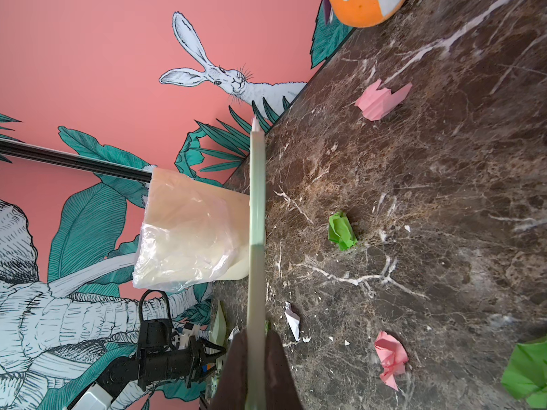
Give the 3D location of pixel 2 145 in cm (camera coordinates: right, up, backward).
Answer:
(-87.4, 18.0, -66.9)

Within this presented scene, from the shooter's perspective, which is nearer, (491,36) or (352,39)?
(491,36)

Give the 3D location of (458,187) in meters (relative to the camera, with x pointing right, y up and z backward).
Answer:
(0.177, 0.016, -0.242)

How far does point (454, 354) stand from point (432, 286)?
5.6cm

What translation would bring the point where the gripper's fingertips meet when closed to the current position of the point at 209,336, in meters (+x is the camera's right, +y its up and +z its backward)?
(-0.220, -0.385, -0.694)

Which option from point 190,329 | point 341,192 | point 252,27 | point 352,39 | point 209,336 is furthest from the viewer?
point 209,336

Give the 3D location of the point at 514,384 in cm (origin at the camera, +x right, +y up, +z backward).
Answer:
(16.7, -11.8, -17.3)

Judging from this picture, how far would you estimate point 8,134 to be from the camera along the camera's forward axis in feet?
2.147

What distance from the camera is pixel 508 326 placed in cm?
19.6

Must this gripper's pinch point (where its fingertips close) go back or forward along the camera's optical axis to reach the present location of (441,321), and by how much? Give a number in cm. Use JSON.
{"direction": "forward", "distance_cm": 14.1}

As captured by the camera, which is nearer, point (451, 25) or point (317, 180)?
point (451, 25)

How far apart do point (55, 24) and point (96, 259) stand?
61.6 cm

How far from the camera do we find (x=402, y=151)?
0.298 metres

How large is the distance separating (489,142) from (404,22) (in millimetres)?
199

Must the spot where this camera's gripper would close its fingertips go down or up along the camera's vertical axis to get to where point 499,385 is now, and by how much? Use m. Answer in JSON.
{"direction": "down", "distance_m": 0.080}

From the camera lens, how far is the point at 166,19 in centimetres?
41.8

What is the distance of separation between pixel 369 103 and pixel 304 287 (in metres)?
0.288

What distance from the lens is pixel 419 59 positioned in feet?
0.983

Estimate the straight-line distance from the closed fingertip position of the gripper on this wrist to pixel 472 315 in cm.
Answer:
22.3

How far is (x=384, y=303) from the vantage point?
28.2 centimetres

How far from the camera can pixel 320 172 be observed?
16.61 inches

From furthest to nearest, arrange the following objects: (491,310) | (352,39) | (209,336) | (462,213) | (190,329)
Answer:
(209,336), (190,329), (352,39), (462,213), (491,310)

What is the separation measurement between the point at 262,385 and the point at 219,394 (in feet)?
0.059

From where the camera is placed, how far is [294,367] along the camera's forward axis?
0.394 m

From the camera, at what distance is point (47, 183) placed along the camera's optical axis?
713 mm

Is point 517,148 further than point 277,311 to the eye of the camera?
No

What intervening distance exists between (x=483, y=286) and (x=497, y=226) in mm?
49
